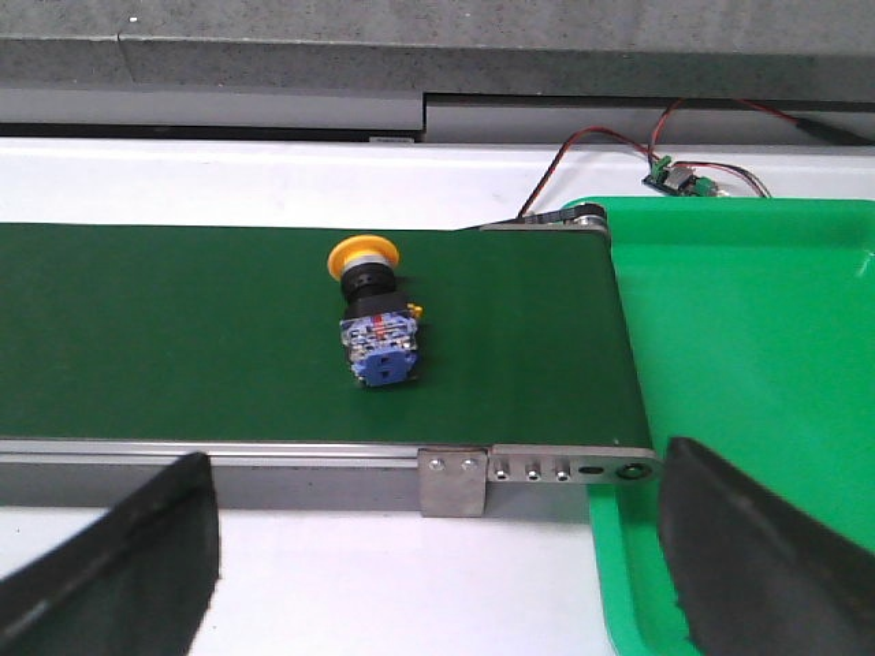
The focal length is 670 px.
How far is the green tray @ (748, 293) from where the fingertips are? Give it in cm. 40.7
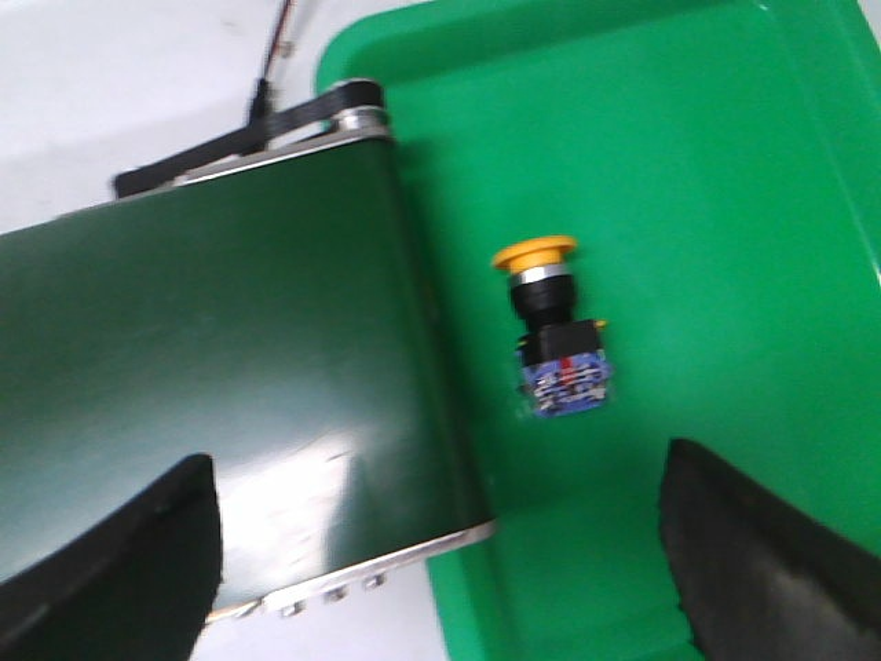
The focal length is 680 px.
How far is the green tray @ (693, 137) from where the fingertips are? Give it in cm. 28.2
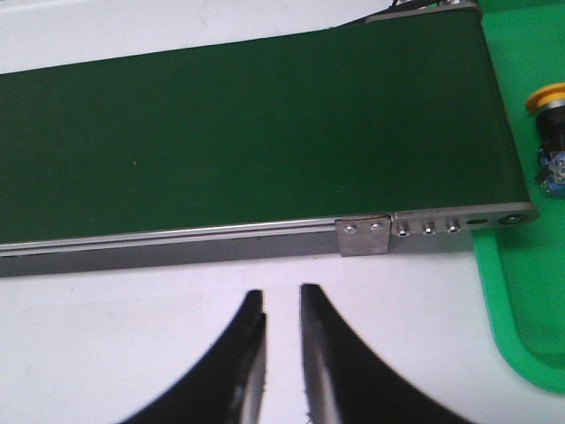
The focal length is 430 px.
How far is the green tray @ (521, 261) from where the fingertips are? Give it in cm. 23.8
